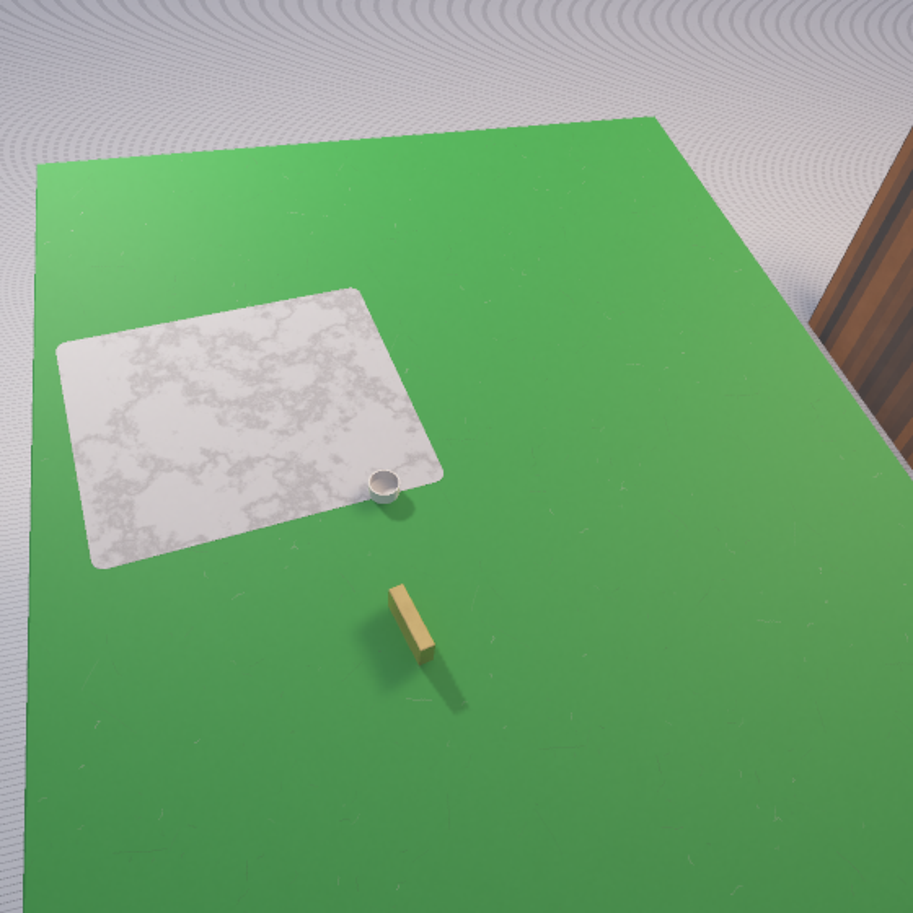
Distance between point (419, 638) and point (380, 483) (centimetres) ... 19 centimeters
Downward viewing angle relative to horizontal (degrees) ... 51°
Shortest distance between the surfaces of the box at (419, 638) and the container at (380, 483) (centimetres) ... 11 centimeters
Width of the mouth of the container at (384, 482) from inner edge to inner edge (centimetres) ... 3 centimeters
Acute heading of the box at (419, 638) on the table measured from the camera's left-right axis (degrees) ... 63°
